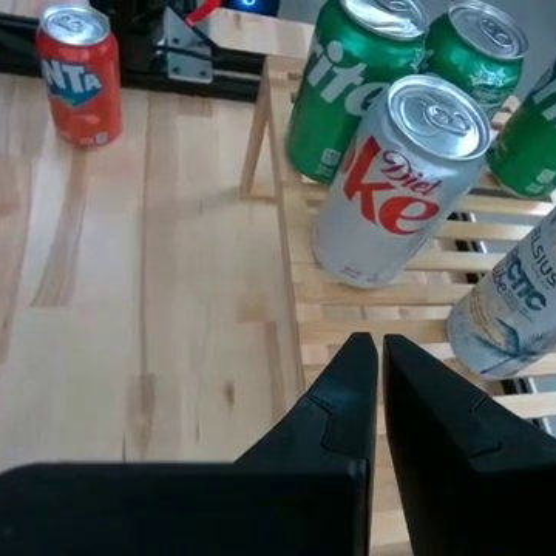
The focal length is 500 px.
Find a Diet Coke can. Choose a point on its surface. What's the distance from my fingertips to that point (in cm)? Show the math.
Where the fingertips would meet: pixel (389, 358), depth ≈ 10.9 cm
Diet Coke can: pixel (394, 183), depth ≈ 23.5 cm
Forward = object depth - fingertip depth = 23.5 - 10.9 = 12.6 cm
Right of the fingertips ≈ 1.5 cm
Down from the fingertips ≈ -6.1 cm
Distance = √(forward² + right² + down²) = √(12.6² + 1.5² + (-6.1)²) = 14.1 cm
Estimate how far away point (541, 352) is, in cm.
27.5
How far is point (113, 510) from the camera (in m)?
0.03
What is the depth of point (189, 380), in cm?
42.5
